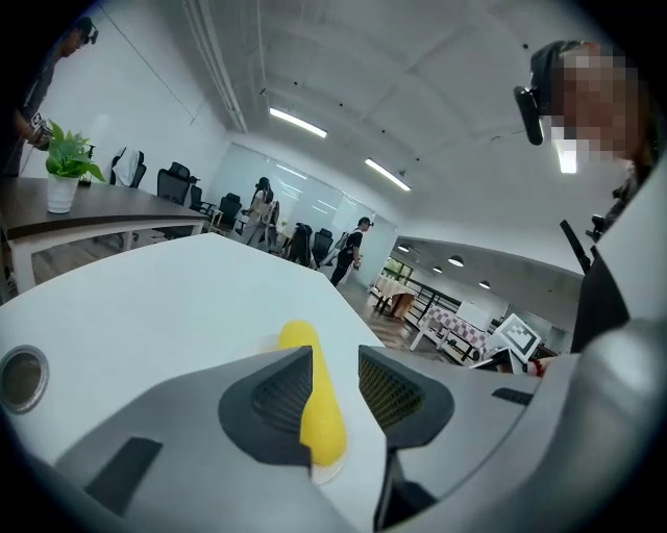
[request] Is the spot at pixel [483, 256] at a shallower depth than the corn cob @ [320, 406]?
[reply] no
[request] hey which is further back, the spot at pixel [373, 248] or the spot at pixel [306, 207]
[reply] the spot at pixel [373, 248]
[request] Tell me how far into the scene the spot at pixel [445, 194] sits, measured from the camera. A rough figure will do.
[reply] roughly 355 cm
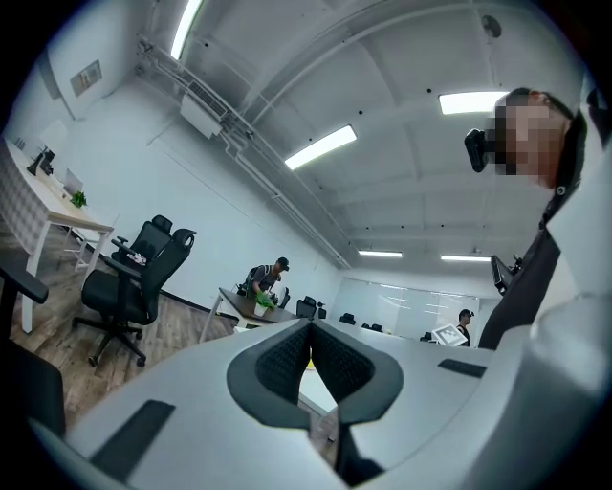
[request] Is the spot at pixel [356, 173] at a shallower depth than the potted plant @ [262, 300]?
[reply] no
[request] hey which is further back, the spot at pixel [194, 216] or the spot at pixel [291, 251]
[reply] the spot at pixel [291, 251]
[request] Tell me how far into the scene the spot at pixel [406, 298] sits, measured from the camera. A rough figure will do.
[reply] roughly 371 cm
